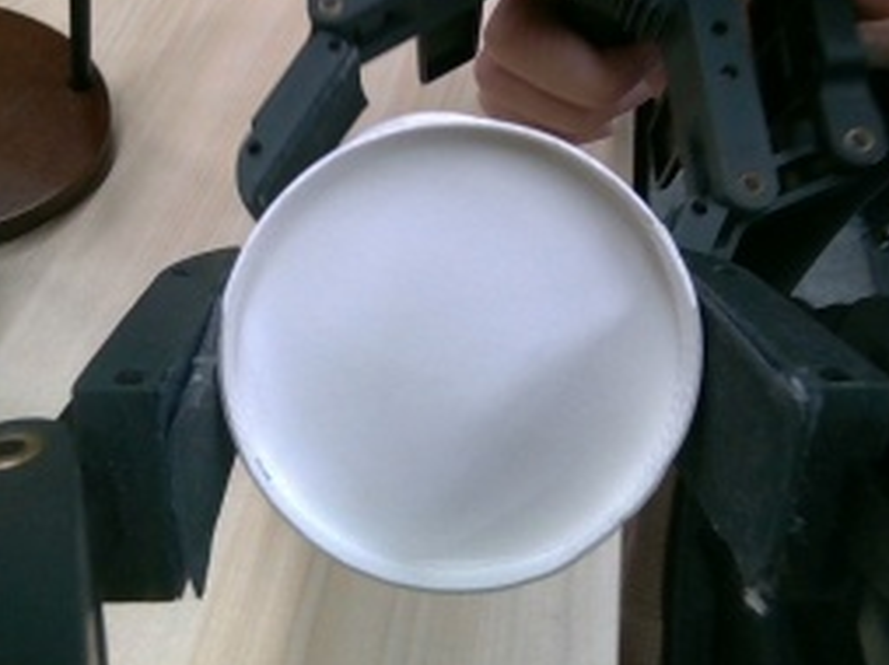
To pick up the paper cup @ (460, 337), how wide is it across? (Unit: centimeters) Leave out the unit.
5.1
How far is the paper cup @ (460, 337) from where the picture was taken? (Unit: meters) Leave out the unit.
0.085
